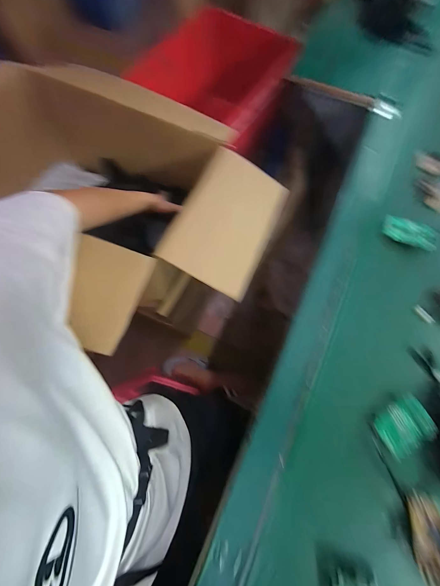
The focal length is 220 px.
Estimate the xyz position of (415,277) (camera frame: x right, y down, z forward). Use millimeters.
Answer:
(399, -30, 448)

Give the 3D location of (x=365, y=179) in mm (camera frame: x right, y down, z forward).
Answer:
(320, -250, 489)

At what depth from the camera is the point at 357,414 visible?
40.2 cm

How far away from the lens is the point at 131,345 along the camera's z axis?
34.57 inches

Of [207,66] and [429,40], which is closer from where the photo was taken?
[429,40]

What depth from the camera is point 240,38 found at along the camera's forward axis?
94.7 centimetres

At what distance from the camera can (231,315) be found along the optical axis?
114.1 cm

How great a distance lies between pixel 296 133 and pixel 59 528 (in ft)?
4.190

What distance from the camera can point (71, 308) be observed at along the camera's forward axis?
1.212 feet

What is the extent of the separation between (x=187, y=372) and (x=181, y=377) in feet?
0.102

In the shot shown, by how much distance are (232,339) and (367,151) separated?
0.796 m

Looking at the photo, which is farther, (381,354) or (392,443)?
(381,354)

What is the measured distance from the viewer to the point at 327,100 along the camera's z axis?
0.645 metres

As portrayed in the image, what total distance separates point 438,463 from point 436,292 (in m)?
0.294

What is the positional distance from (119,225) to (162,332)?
0.443 m

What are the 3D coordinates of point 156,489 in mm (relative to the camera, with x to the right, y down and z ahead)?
(-116, 355, 407)

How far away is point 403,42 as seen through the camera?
0.651 m

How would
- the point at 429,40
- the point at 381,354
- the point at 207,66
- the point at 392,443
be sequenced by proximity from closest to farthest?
the point at 392,443 → the point at 381,354 → the point at 429,40 → the point at 207,66

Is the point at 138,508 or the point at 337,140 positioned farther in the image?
the point at 337,140

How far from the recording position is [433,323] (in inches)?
16.41

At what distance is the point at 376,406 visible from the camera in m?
0.387

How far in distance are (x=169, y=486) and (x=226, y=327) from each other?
28.19 inches

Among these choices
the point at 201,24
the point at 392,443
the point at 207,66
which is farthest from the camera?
the point at 207,66
